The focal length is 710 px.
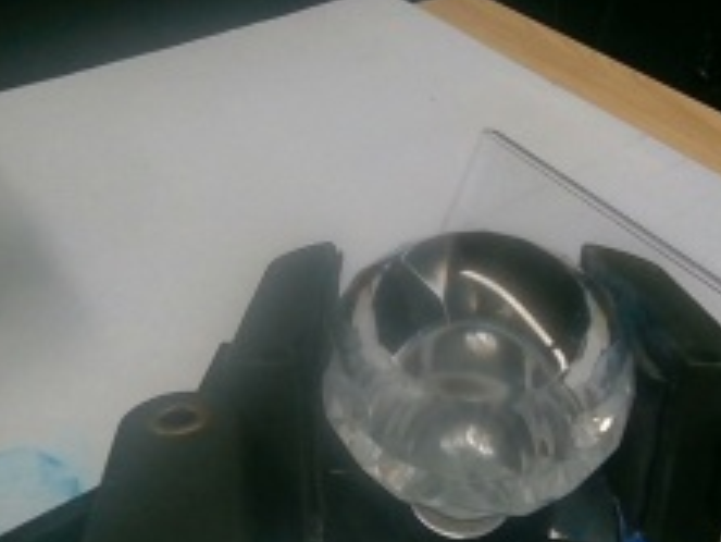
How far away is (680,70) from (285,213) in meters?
1.402

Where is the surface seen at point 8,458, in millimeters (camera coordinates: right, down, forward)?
(-131, 70, 269)

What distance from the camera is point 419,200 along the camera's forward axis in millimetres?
386

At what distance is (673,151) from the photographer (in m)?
0.422

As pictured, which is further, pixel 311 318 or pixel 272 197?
pixel 272 197

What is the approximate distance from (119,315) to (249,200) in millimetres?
98

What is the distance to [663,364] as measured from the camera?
0.244ft

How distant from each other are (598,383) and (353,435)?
0.028 m

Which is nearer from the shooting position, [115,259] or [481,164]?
[481,164]

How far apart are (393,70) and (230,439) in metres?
0.454

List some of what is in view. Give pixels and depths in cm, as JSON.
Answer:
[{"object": "stamp", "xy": [477, 367], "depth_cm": 8.2}]

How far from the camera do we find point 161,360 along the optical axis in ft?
0.993

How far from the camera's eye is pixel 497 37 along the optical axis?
570 mm

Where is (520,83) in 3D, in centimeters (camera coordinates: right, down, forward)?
(11.0, -12.9, 48.3)

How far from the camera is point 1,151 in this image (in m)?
0.417

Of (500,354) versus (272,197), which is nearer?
(500,354)

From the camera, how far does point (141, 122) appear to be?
1.451 feet

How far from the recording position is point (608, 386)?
7.8 cm
